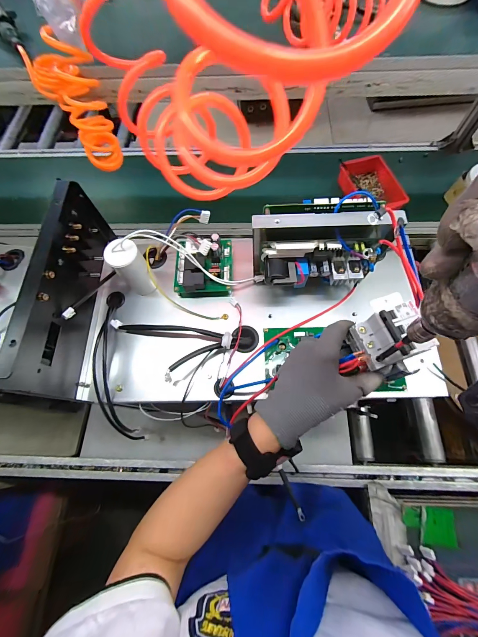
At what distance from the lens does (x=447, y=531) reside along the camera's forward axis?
50.2 centimetres

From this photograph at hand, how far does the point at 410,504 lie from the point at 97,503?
41.95 inches

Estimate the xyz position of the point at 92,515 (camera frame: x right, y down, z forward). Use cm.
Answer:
(-53.3, 72.2, 105.1)

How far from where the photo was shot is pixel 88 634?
0.205m

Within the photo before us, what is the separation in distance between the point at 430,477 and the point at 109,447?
0.676 m

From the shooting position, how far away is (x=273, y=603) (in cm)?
22.2

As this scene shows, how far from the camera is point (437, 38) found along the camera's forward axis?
1.765 feet

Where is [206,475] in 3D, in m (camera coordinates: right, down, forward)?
(-0.033, 0.165, 0.297)

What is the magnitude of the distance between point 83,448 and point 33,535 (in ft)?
1.447

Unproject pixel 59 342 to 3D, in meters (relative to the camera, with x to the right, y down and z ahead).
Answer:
(-0.249, 0.033, 0.400)

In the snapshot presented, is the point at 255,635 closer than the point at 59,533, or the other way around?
the point at 255,635

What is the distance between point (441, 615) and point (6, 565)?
39.07 inches

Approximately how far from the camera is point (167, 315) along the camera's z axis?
0.504m

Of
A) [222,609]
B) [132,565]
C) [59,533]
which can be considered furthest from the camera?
[59,533]

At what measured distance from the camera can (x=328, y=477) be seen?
1.910 ft

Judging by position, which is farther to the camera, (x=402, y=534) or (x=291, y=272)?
(x=402, y=534)

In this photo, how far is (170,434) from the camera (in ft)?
2.063

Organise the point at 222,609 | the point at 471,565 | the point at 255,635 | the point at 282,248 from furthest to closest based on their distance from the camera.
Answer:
the point at 471,565 > the point at 282,248 > the point at 222,609 > the point at 255,635

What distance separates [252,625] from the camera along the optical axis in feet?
0.660

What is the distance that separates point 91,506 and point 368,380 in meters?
1.188

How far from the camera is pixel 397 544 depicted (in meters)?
0.497

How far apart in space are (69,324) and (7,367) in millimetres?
150

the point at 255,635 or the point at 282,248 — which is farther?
the point at 282,248
